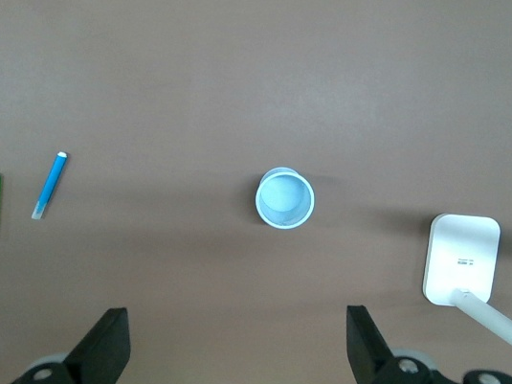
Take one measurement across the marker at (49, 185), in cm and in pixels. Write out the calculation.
True span ~ 13.5 cm
Edges: (35, 218), (64, 152)
Apparent span = sqrt((64 - 35)**2 + (218 - 152)**2) = 72 px
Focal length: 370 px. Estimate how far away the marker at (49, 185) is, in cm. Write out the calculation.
Depth = focal length * true span / apparent span = 370 * 13.5 / 72 = 69.4 cm
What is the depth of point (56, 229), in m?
0.680
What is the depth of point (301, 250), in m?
0.680
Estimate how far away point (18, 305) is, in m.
0.696
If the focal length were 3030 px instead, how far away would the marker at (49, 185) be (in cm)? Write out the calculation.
Depth = focal length * true span / apparent span = 3030 * 13.5 / 72 = 568.1 cm
